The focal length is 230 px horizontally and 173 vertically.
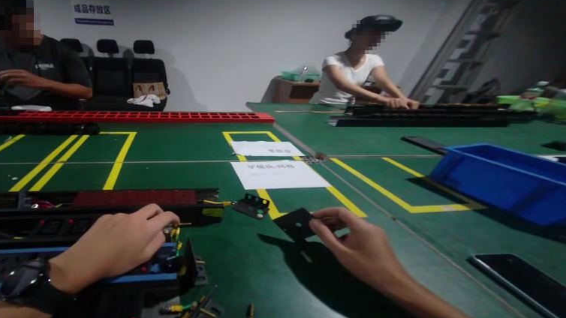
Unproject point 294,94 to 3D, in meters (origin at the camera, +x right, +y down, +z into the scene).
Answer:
(0.126, -1.010, 2.949)

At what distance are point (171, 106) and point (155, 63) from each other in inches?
25.38

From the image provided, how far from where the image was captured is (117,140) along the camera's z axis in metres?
0.642

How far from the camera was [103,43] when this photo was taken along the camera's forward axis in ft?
6.437

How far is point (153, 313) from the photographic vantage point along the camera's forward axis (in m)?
0.254

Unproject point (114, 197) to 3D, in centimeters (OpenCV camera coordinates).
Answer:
(-28.1, 9.4, 34.1)

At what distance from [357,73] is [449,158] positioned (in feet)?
4.096

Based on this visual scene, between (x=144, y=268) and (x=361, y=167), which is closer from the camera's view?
(x=144, y=268)

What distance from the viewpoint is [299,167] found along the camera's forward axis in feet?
2.317

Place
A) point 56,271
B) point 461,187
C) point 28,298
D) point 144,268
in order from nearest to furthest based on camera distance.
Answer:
point 28,298
point 56,271
point 144,268
point 461,187

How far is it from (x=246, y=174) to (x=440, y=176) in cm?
49.1

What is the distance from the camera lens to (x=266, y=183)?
58.8 cm

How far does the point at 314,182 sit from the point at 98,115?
85.2cm

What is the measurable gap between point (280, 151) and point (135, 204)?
51.0cm

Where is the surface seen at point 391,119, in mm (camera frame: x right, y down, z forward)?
(460, -242, 1308)

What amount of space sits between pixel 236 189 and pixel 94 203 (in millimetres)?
296

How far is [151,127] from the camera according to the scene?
30.61 inches

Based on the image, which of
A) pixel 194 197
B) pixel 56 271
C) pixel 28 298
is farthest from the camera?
pixel 194 197

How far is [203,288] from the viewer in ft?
1.006

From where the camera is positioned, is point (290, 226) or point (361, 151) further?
point (361, 151)

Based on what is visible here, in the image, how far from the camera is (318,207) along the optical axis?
1.807 feet

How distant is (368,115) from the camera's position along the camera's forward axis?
1255mm

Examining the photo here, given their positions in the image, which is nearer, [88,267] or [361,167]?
[88,267]
